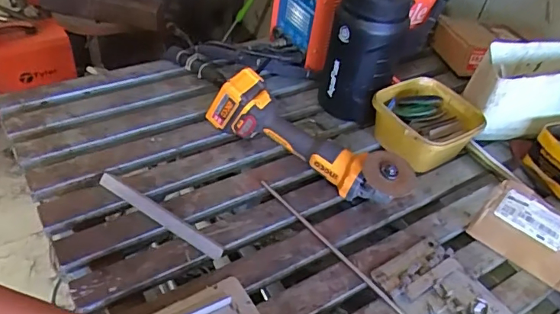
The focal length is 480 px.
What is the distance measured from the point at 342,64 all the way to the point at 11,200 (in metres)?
1.492

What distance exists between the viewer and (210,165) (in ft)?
2.704

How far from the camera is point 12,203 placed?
178.8 centimetres

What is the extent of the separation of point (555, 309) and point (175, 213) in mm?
585

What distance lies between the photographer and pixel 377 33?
0.806m

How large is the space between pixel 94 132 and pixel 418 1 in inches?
27.81

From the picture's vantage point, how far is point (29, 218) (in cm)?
176.5

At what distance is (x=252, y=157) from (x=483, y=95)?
0.456m

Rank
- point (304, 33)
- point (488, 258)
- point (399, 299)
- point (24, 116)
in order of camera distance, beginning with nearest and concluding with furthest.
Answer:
point (399, 299), point (488, 258), point (24, 116), point (304, 33)

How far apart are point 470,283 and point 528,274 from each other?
0.098 metres

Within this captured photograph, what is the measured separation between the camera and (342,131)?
0.926m

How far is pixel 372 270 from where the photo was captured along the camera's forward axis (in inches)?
27.64

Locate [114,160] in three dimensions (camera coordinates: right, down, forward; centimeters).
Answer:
(-27.7, 0.6, 80.6)

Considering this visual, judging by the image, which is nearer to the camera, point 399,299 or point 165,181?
point 399,299

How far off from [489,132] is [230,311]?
57.5 cm

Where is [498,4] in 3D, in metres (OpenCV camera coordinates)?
(0.591, -0.414, 1.302)

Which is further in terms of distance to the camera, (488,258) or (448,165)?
(448,165)

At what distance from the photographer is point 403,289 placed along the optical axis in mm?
673

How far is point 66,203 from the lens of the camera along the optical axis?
0.751 m

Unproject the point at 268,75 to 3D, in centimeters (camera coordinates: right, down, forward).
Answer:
(-2.3, -16.9, 100.3)

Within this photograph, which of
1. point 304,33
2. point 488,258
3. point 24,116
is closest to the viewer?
point 488,258

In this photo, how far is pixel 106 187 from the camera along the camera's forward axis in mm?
764

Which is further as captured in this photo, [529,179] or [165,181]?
[529,179]
